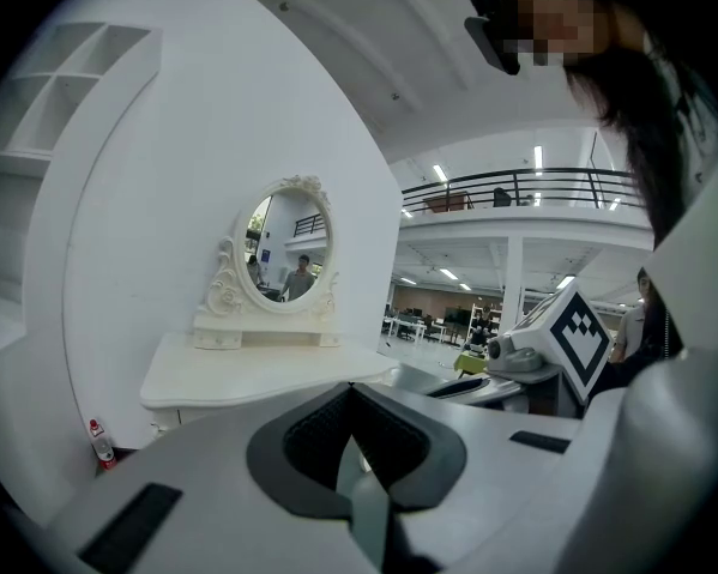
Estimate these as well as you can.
Distance of pixel (197, 374) from the lens in millimetres? -> 343 mm
Judging from the image, how far is pixel (432, 145) from the table near (261, 370) in millimetres? -> 4725 mm
Which is farther out, pixel (378, 320) or the table near (261, 370)? -> Pixel (378, 320)
Can you tell me which is farther away, pixel (259, 179) or pixel (314, 217)? -> Pixel (314, 217)
Work out how far pixel (378, 320) is from pixel (259, 179). I need it in millimetres. -> 1182 mm
From where this photo was taken, how far away is pixel (382, 210) in millimetres? -> 1339 mm
Need to know if pixel (432, 145) is further from the camera than pixel (209, 271). Answer yes or no. -> Yes
Pixel (314, 217) from pixel (209, 271), distance in millimetres? -> 588 mm
